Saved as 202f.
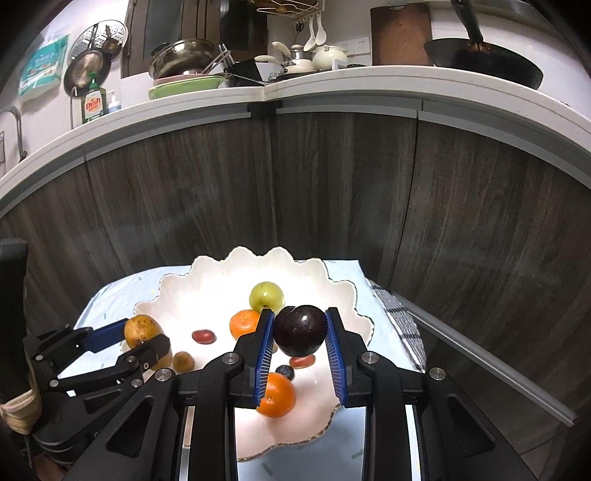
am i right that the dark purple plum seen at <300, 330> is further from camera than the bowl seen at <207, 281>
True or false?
false
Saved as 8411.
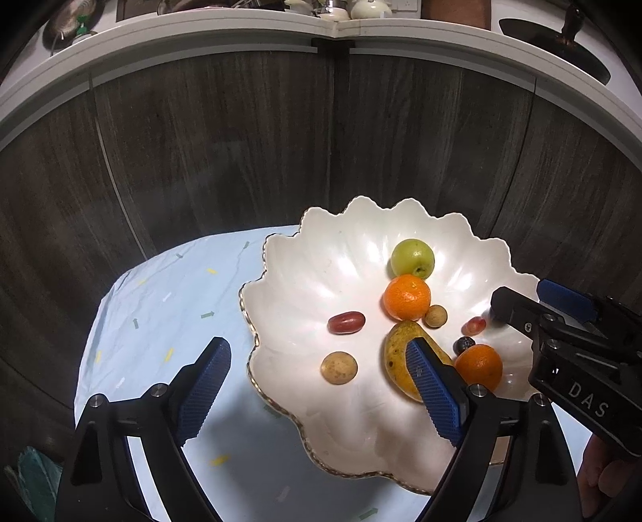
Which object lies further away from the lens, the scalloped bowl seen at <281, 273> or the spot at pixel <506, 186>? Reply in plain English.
My answer is the spot at pixel <506, 186>.
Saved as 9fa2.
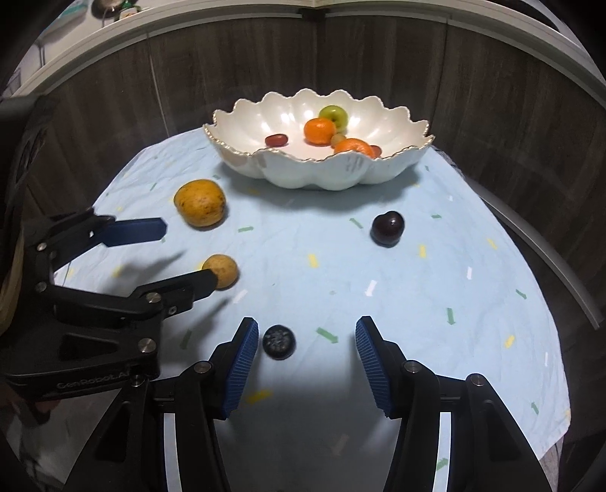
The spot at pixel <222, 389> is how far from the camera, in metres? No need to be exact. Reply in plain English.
It's 0.07 metres away.
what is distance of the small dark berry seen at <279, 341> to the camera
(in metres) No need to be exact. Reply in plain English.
Roughly 0.13 metres.
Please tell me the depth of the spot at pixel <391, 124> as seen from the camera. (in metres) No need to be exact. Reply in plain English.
Roughly 0.29 metres from the viewpoint.
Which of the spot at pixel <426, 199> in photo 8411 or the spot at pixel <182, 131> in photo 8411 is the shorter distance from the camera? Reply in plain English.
Going with the spot at pixel <182, 131> in photo 8411.
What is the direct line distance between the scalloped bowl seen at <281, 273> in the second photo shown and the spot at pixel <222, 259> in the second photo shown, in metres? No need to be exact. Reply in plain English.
It's about 0.12 metres.
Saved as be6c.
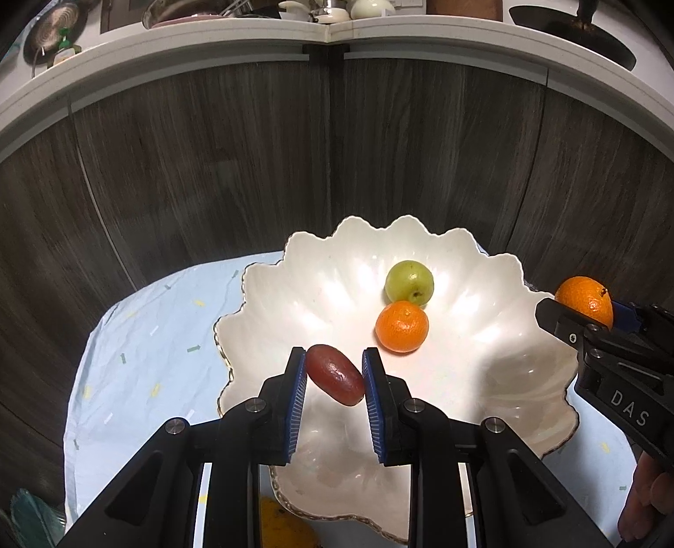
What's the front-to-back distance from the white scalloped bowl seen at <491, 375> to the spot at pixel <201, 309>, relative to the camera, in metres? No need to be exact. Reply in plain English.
Just about 0.07 metres.
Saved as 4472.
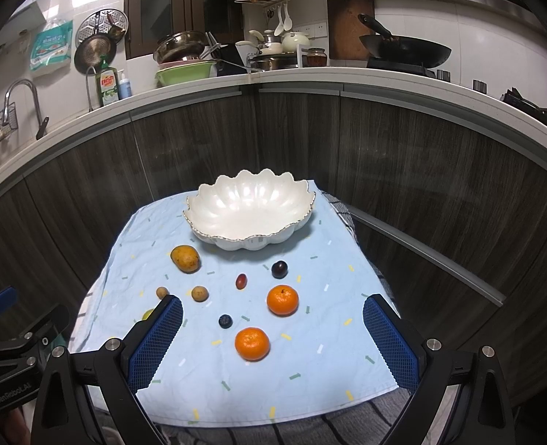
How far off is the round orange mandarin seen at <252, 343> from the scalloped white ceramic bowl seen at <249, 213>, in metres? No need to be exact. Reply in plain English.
It's about 0.33 metres.
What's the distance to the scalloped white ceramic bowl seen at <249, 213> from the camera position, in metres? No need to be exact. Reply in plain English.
Roughly 0.53 metres from the viewpoint.
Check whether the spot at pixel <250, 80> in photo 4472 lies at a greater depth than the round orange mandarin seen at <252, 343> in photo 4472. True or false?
true
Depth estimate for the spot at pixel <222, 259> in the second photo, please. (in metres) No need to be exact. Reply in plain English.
Maybe 0.29 metres.
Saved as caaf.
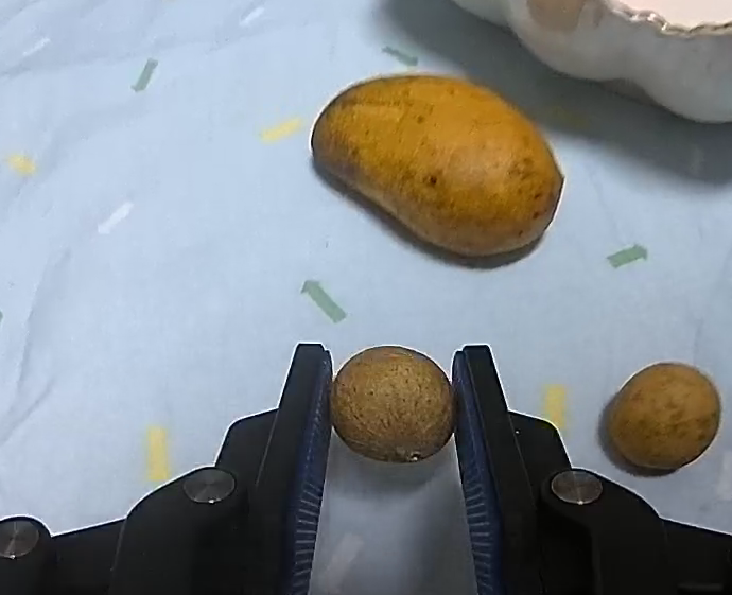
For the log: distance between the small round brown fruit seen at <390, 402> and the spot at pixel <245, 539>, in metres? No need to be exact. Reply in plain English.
Around 0.04 metres, point to point.
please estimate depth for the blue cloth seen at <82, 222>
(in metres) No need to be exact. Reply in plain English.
Maybe 0.19 metres.
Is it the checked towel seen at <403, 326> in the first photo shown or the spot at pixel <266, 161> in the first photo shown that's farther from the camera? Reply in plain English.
The spot at pixel <266, 161> in the first photo shown is the farther one.
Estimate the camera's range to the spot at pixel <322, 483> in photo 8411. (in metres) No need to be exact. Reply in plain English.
I'd estimate 0.13 metres.
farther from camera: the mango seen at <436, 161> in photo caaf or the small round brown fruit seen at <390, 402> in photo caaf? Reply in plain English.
The mango is more distant.
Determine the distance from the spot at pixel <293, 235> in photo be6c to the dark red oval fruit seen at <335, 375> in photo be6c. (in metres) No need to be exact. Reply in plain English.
roughly 0.17 metres
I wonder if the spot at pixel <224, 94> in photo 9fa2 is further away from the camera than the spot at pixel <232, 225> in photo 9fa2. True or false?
true
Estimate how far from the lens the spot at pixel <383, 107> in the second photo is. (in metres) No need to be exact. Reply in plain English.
Somewhere near 0.37 metres.
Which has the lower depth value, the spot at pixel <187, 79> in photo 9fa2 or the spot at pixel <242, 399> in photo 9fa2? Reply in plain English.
I'd say the spot at pixel <242, 399> in photo 9fa2.
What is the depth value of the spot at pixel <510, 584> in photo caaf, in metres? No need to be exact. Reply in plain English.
About 0.07 metres.
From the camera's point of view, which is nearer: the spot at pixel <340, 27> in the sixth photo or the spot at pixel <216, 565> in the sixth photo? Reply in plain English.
I'd say the spot at pixel <216, 565> in the sixth photo.
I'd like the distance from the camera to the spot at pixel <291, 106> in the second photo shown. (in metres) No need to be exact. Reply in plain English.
Estimated at 0.38 metres.
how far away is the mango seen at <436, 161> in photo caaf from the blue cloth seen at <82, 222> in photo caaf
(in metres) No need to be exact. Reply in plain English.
Approximately 0.11 metres.
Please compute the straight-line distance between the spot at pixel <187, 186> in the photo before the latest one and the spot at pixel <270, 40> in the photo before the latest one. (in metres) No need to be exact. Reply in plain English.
Around 1.00 metres, point to point.
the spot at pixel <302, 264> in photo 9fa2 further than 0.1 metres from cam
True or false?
true
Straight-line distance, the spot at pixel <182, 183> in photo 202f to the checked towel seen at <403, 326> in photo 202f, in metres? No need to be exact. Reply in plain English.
I get 0.51 metres.
